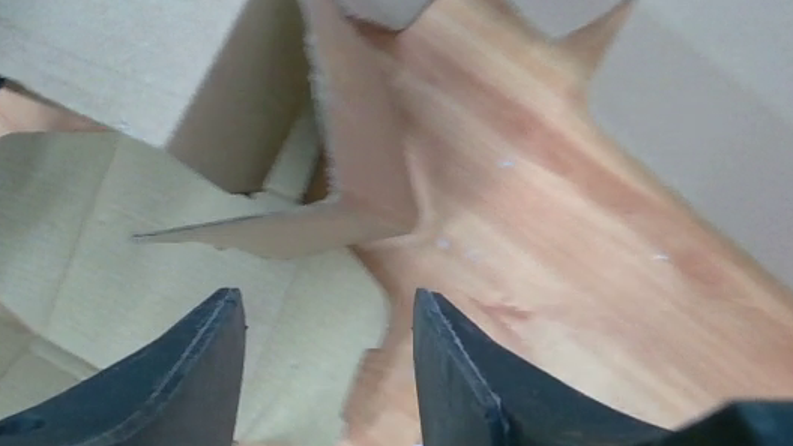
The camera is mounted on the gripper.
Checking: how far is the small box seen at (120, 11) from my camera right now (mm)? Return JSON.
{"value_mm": 165}
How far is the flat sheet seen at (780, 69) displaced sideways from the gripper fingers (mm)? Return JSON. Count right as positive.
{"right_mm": 173}
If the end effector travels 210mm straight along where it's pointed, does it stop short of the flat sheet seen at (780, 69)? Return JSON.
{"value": false}
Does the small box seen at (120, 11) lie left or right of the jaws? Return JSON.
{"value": "left"}
